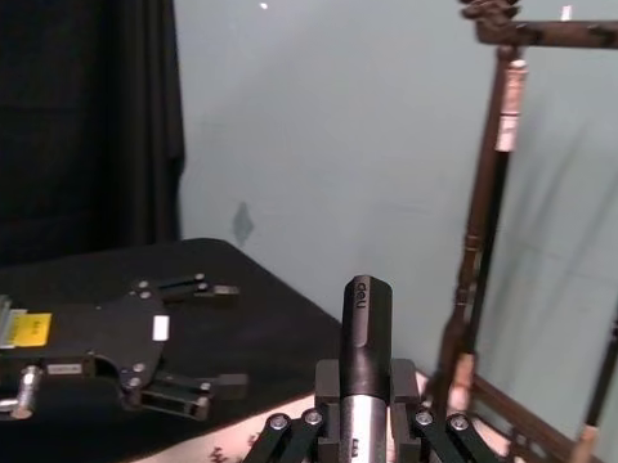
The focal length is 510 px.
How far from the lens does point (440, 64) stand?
0.47 m

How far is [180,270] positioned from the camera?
0.73m

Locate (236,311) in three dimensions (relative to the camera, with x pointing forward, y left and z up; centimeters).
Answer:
(62.4, 8.7, -9.7)

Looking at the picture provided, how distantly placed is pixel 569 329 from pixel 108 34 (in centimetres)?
85.8

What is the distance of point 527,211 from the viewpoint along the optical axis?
418 mm

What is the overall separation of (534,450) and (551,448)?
20mm

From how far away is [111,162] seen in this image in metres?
0.96

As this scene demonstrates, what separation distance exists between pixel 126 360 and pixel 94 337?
0.03 m

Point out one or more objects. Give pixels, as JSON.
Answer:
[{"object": "water-based marker", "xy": [365, 350]}]

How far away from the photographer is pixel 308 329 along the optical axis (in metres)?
0.59

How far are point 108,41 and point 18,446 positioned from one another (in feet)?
2.31

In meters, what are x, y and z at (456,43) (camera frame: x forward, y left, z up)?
(0.453, -0.136, 0.175)

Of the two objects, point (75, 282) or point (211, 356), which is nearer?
point (211, 356)

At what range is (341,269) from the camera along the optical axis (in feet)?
2.08

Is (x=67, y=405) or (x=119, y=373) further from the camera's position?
(x=67, y=405)

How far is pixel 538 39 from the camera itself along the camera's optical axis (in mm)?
276

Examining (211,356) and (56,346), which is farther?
(211,356)

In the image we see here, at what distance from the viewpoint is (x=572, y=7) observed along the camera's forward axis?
36.3 centimetres
